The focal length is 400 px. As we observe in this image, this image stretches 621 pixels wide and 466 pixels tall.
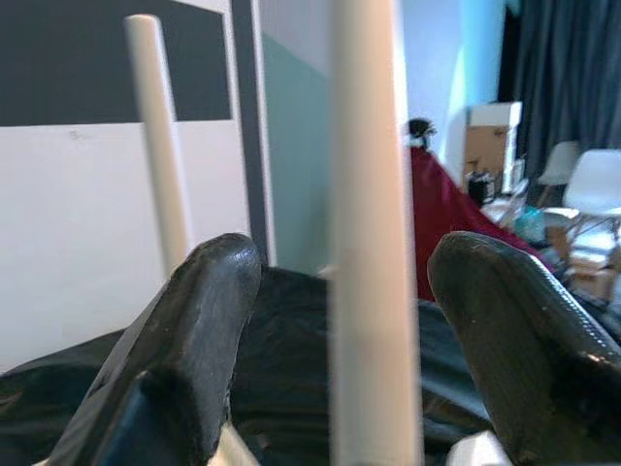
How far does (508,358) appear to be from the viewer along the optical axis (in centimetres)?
6.8

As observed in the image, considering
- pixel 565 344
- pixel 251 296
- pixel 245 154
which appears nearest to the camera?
pixel 565 344

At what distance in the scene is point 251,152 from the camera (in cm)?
85.5

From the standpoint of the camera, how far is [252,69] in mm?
841

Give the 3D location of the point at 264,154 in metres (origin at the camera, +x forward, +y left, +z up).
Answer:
(0.883, 0.116, 0.171)

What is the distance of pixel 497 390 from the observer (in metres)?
0.072

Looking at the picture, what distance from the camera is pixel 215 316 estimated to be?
7.1 cm

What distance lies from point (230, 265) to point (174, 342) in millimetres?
24

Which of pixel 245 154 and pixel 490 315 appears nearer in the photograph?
pixel 490 315

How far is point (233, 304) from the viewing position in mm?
82

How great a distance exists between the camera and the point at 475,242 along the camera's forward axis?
0.087 meters

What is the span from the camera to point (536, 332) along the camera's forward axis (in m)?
0.063

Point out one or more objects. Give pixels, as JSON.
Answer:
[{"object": "leg", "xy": [374, 243]}]

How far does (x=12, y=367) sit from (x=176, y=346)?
599 mm

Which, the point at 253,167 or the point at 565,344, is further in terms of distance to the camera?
the point at 253,167

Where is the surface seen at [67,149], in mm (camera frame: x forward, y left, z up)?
(549, 352, 116)
